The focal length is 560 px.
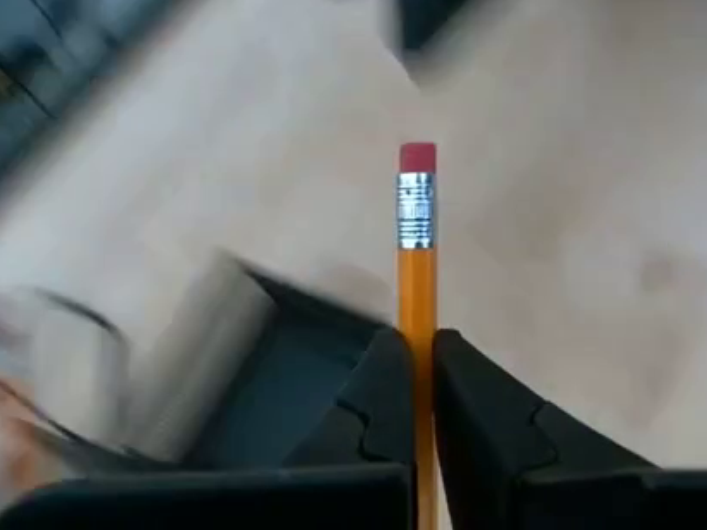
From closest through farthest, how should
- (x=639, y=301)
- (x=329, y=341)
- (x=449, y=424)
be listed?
(x=449, y=424), (x=639, y=301), (x=329, y=341)

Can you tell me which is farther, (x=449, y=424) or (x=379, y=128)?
(x=379, y=128)

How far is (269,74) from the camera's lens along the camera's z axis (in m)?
0.436

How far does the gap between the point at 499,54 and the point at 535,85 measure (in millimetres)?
40

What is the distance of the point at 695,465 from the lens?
0.723 ft

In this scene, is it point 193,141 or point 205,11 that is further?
point 205,11

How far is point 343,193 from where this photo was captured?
35.2 cm

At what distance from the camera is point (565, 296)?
272 millimetres

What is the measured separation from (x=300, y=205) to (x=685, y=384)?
9.22 inches

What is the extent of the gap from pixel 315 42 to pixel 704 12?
0.267 meters

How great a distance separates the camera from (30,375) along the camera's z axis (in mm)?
363

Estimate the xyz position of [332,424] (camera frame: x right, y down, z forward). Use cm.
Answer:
(-0.2, 2.0, 6.9)

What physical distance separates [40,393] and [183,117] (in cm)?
22.7

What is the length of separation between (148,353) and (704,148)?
13.12 inches

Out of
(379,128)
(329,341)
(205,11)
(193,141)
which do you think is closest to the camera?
(329,341)

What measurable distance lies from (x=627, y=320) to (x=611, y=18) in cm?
20.9

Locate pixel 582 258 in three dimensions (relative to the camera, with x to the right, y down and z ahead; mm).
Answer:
(116, -3, 278)

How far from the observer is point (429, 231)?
0.335 feet

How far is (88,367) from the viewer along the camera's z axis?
35.0 cm

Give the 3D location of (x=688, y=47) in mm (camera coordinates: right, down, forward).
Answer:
(197, -128, 317)

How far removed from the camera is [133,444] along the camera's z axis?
1.029 feet

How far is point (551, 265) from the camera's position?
0.926 ft

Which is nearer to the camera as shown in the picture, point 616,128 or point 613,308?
point 613,308
